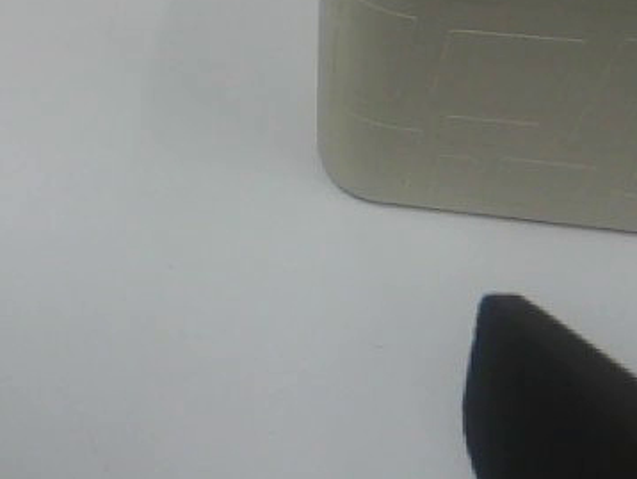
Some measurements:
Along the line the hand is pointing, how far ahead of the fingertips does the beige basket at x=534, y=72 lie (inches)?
8.5 inches.
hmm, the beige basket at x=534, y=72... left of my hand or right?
Right.
